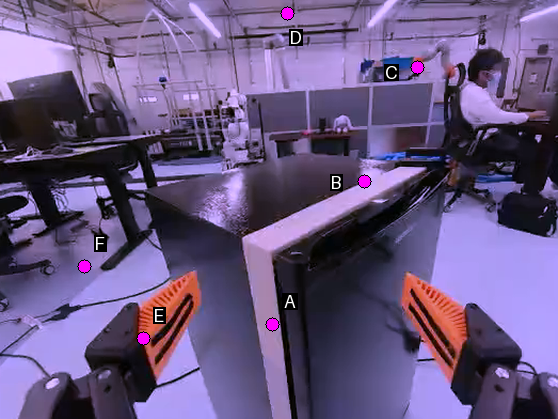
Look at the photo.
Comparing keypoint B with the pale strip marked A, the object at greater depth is keypoint B.
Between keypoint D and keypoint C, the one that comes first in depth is keypoint C.
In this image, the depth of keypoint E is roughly 12 centimetres.
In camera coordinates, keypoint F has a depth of 191 centimetres.
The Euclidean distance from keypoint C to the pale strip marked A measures 435 centimetres.
